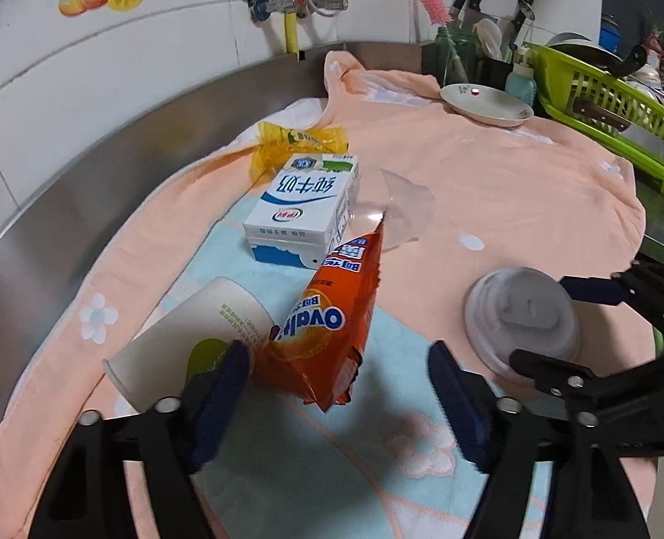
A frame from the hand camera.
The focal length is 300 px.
what depth is the spot at pixel <438, 199> at
Give it in centimetres.
27.5 cm
Please report the distance between the lens and the spot at pixel <233, 215>. Give it in centimetres.
27.9 cm
Let me know how far beyond the spot at pixel <380, 410> the spot at pixel <569, 254> sits along the viewing direction. Give it in centimetres.
6.2 cm
depth from camera for the spot at pixel <387, 112>
Give it in centimetres.
44.5 cm
camera distance: the spot at pixel <247, 72> less than the spot at pixel <364, 118>? Yes or no?
yes
